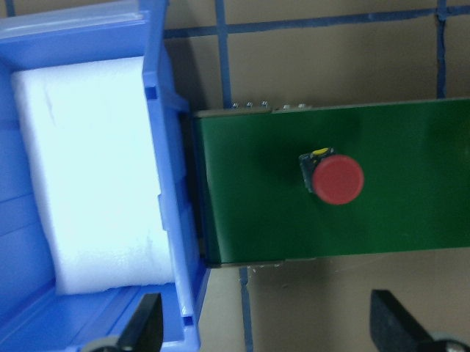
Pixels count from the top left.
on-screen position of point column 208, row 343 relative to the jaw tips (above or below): Below.
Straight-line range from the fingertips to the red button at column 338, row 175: 15.9 centimetres.
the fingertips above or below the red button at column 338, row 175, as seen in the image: Below.
